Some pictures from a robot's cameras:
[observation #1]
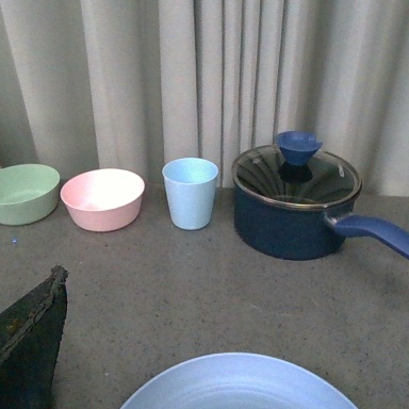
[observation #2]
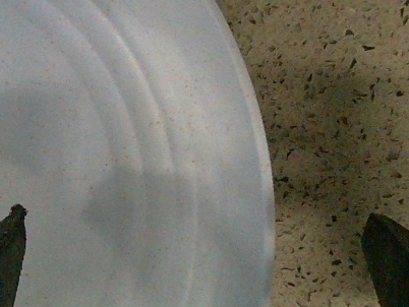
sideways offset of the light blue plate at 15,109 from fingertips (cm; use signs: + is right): -5.0
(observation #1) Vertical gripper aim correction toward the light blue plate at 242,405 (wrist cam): down
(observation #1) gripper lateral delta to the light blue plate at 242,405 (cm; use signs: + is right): 2.3
